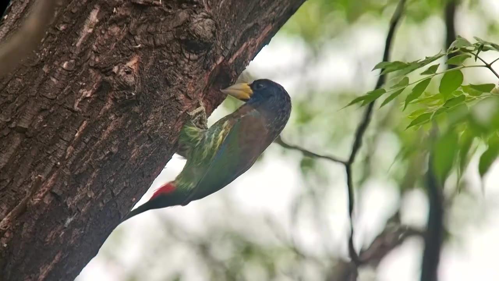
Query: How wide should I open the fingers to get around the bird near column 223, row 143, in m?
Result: 0.104 m
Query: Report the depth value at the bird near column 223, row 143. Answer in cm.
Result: 94.3 cm
